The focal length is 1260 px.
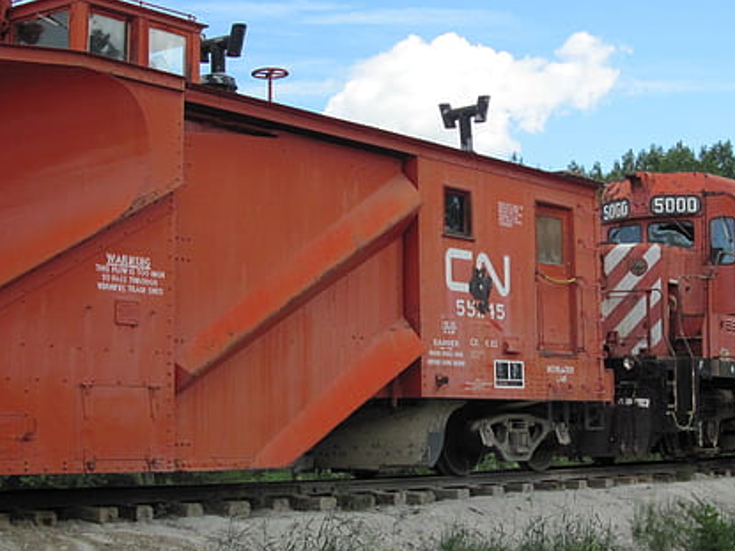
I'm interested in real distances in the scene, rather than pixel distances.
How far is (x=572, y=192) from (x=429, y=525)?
17.2 feet

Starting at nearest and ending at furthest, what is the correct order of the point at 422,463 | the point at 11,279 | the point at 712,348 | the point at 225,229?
the point at 11,279
the point at 225,229
the point at 422,463
the point at 712,348

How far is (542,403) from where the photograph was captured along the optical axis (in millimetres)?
13759

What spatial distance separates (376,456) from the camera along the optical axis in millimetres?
12236

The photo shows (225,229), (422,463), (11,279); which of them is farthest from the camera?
(422,463)

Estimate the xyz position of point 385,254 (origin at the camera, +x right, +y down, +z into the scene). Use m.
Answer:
(0.17, -0.20, 11.72)

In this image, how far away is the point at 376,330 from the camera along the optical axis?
455 inches

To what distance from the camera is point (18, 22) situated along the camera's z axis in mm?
10958

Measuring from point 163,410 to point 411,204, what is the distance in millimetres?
3350

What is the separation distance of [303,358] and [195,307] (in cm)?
132

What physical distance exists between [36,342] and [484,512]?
413cm

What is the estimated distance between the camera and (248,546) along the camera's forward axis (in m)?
8.87

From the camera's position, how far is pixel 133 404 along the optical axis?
9339 mm

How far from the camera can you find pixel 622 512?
1175cm

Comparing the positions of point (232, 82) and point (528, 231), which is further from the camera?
point (528, 231)

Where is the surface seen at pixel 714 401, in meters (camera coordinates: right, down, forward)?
(4.67, 1.70, 16.64)

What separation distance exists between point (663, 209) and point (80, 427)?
10.5m

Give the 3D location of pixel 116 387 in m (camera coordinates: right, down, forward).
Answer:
(-1.79, 0.80, 9.23)

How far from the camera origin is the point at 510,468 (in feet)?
49.0

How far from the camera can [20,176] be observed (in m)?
8.79

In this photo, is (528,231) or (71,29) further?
(528,231)

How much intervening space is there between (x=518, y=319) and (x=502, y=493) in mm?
2070

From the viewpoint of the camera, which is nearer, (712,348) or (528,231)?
(528,231)
